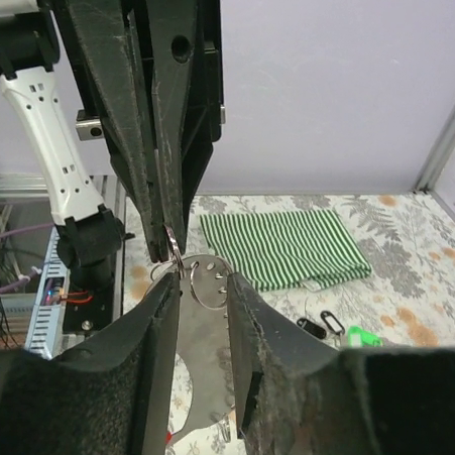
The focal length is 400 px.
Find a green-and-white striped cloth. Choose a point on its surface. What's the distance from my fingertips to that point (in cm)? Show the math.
Where the fingertips would meet: pixel (204, 279), depth ≈ 14.9 cm
Green-and-white striped cloth: pixel (296, 248), depth ≈ 72.7 cm
Ahead = object depth - fingertip depth = 72.7 - 14.9 = 57.8 cm
Right of the fingertips ≈ 16.6 cm
Down from the fingertips ≈ 1.5 cm
Straight-line distance = sqrt(ahead^2 + right^2 + down^2) = sqrt(57.8^2 + 16.6^2 + 1.5^2) = 60.2 cm
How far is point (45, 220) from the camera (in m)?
0.775
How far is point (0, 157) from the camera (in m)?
0.800
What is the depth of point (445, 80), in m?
0.803
